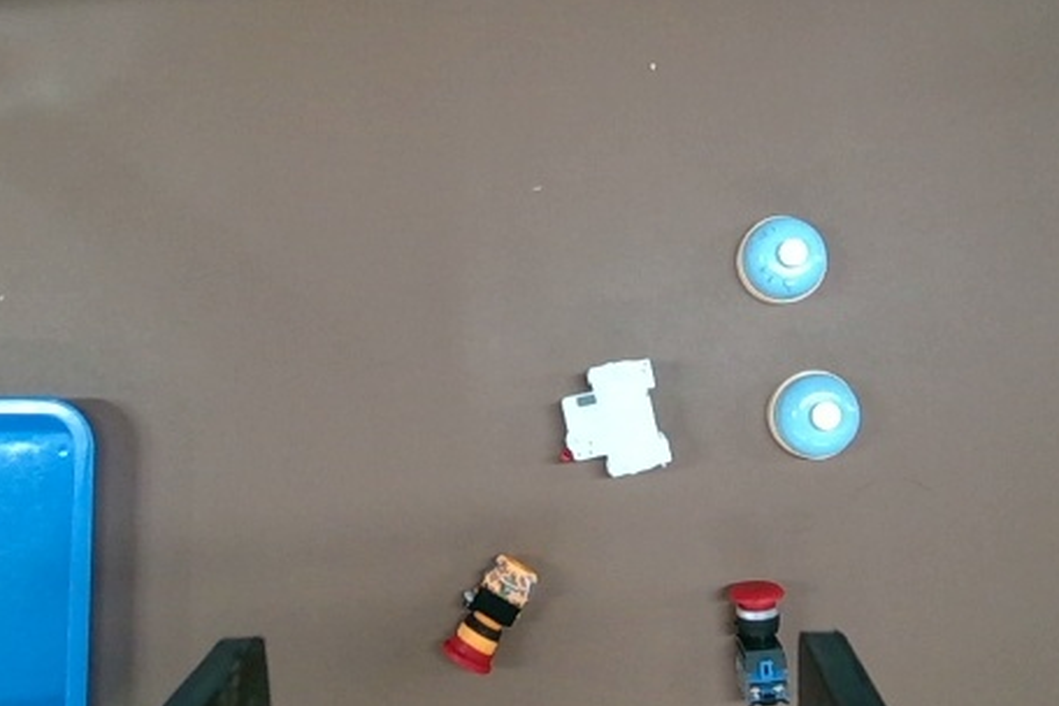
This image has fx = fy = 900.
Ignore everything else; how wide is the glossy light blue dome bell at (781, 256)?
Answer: It measures about 2.5 inches.
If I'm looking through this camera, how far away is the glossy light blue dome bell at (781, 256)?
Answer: It's 24.9 inches away.
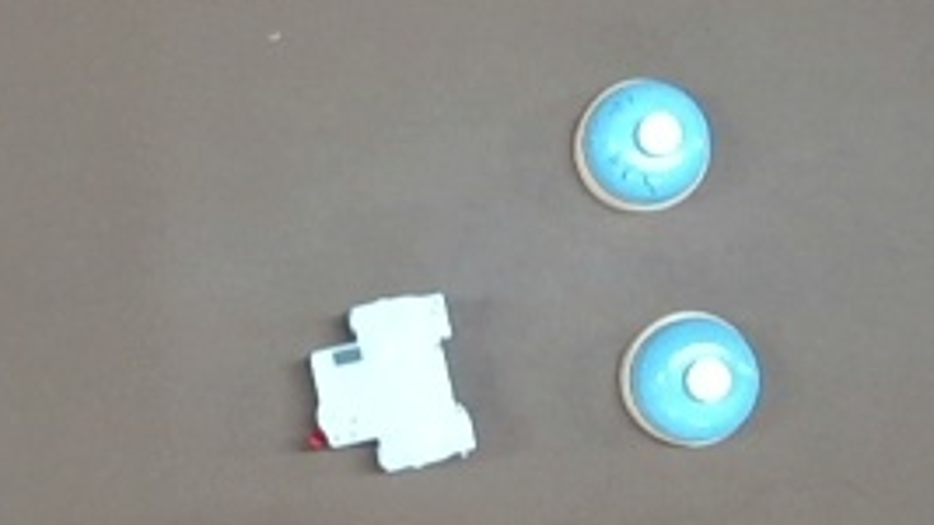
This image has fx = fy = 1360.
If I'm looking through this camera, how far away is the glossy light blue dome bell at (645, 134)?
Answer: It's 24.8 inches away.
